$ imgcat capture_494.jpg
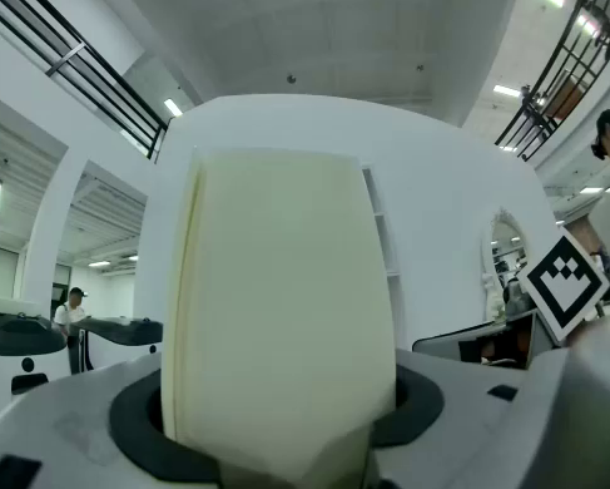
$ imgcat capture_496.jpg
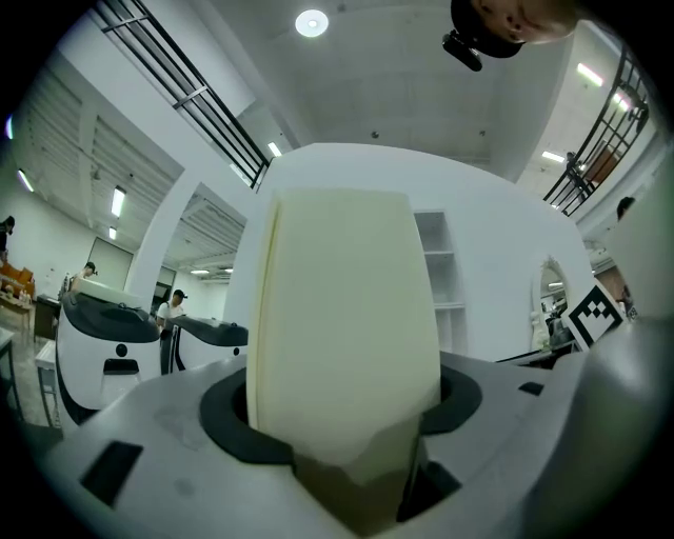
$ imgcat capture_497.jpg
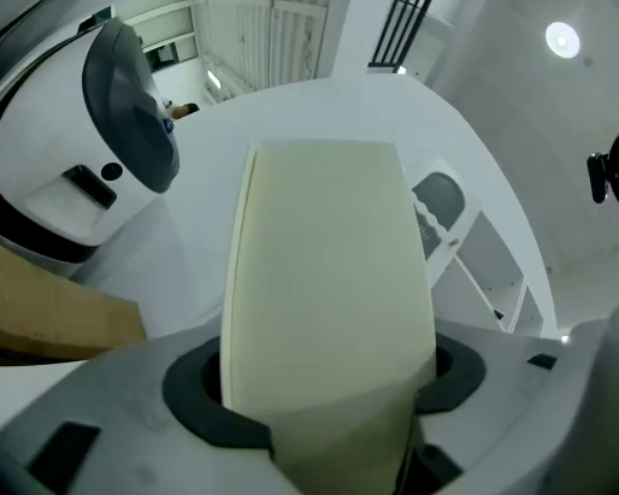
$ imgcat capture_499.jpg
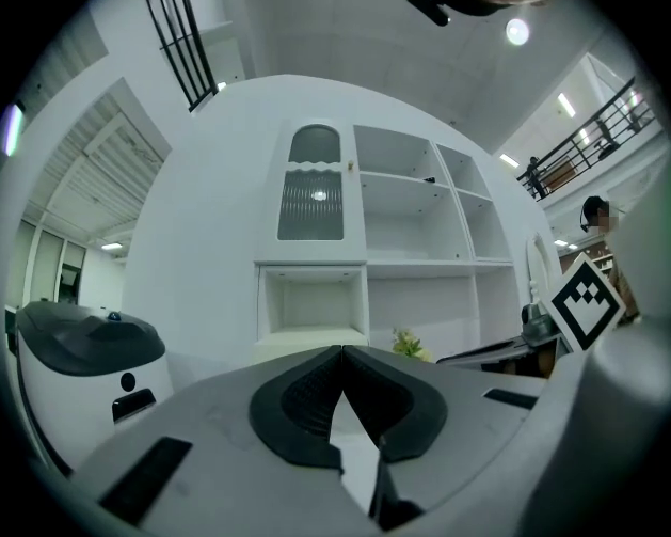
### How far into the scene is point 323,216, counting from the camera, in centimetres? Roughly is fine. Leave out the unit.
43

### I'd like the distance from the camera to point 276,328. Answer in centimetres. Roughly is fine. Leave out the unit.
47

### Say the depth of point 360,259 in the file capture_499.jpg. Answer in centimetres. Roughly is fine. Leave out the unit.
41

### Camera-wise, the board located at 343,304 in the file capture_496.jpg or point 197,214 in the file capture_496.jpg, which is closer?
board located at 343,304 in the file capture_496.jpg

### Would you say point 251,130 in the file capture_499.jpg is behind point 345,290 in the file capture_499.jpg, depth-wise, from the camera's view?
Yep.

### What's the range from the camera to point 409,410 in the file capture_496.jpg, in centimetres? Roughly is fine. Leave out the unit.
6

